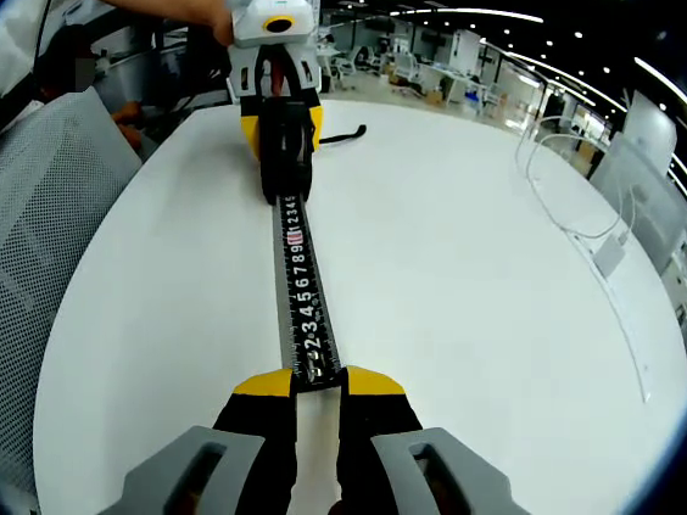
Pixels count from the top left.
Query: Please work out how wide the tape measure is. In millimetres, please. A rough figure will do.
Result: about 28 mm
